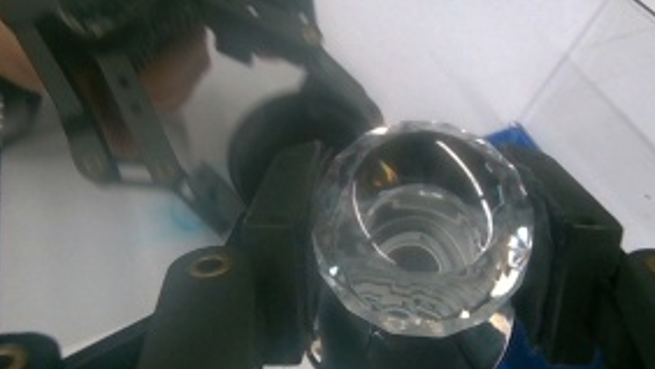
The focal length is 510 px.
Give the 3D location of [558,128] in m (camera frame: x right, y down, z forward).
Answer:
(0.135, -0.032, 0.283)

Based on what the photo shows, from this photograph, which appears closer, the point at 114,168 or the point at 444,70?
the point at 114,168

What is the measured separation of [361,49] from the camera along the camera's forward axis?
0.332 m

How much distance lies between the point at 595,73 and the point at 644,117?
0.142 feet

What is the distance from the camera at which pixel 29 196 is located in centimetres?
27.7

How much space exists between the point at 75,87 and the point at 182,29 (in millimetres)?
50

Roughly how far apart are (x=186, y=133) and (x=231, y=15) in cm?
11.6

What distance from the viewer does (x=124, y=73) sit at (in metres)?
0.177

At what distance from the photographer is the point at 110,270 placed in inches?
9.76

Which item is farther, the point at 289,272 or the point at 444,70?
the point at 444,70

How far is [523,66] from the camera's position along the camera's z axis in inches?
12.44

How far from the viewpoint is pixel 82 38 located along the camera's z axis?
0.575ft

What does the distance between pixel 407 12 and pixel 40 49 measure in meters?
0.249

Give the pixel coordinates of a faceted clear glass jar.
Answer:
[419, 228]

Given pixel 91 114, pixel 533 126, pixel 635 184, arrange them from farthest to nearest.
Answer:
pixel 533 126
pixel 635 184
pixel 91 114

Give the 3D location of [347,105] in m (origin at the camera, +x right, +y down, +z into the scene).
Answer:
(0.008, -0.029, 0.187)

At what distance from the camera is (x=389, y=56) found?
12.85 inches

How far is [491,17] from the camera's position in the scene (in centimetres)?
34.6
